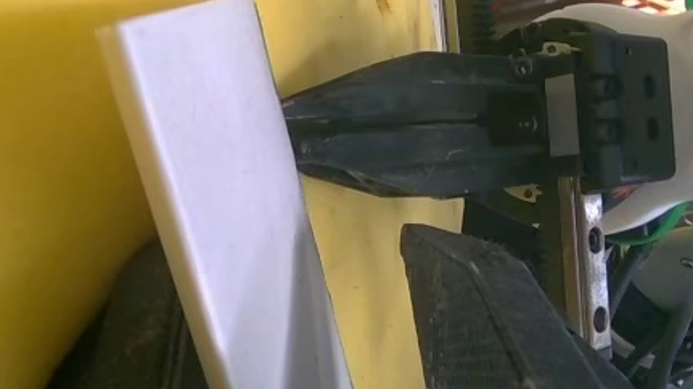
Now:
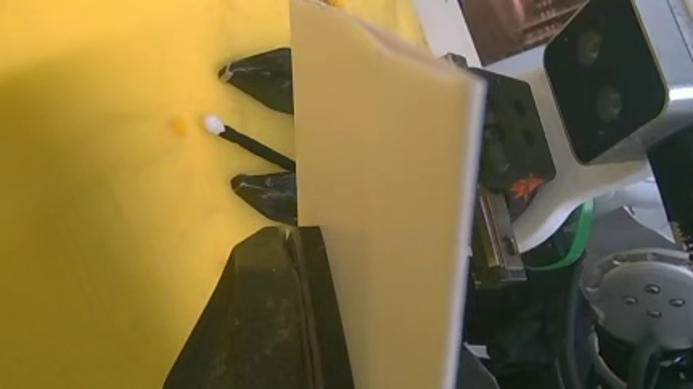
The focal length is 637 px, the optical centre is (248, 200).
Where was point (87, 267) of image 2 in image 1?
hidden
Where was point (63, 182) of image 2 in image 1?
hidden
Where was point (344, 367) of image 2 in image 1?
on the gripper
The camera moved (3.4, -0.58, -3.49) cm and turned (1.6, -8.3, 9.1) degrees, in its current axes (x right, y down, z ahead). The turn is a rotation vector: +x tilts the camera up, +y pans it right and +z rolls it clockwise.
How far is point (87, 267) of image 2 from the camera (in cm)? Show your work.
In image 1: hidden, so can't triangulate
Depth: about 11.9 cm
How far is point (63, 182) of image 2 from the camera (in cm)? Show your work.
In image 1: hidden, so can't triangulate
Depth: about 11.9 cm
